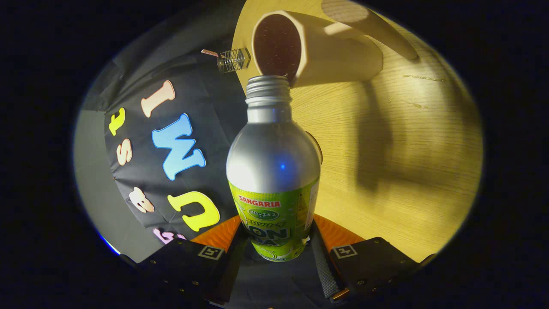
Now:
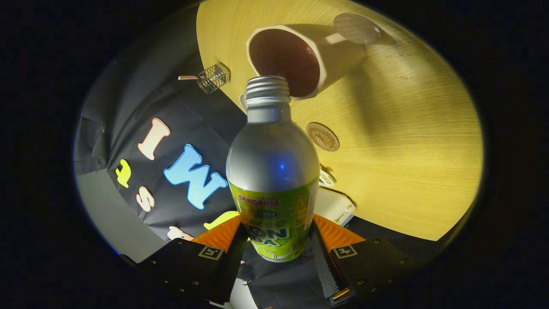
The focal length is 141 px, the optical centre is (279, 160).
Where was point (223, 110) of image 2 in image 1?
[231, 93]
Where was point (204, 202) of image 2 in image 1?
[176, 174]
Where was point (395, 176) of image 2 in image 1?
[364, 210]
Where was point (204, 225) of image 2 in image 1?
[168, 196]
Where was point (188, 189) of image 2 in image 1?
[167, 156]
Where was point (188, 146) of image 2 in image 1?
[184, 115]
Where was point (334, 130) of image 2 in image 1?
[321, 143]
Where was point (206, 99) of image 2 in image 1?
[218, 77]
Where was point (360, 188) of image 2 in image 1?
[326, 210]
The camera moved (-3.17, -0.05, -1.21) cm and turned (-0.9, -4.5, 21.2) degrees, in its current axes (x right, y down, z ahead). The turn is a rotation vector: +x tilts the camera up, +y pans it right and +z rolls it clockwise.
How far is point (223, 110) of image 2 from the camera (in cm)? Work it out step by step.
In image 1: (231, 93)
Lens distortion: too large to triangulate
Depth: about 66.0 cm
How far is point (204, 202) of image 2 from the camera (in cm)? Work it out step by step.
In image 1: (176, 174)
Lens distortion: too large to triangulate
Depth: about 68.7 cm
